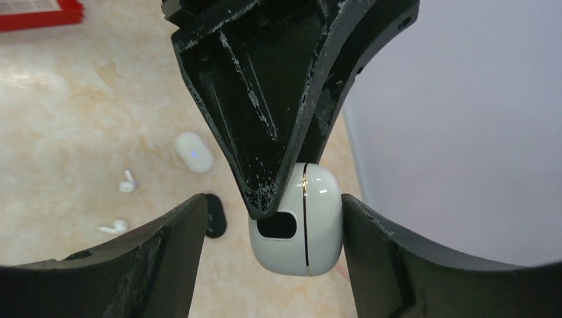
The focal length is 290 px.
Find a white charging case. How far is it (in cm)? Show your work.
Pixel: (295, 238)
Edge pixels: (249, 219), (342, 219)
Size in pixels = 342 − 249 = 93 px
Real size ≈ 4.1 cm
Distance = focal length × real size ÷ size in pixels = 290 × 4.1 ÷ 93 = 12.8 cm
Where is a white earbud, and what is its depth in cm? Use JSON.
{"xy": [106, 228], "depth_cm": 35.4}
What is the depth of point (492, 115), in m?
0.466
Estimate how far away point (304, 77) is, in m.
0.114
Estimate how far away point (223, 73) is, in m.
0.126
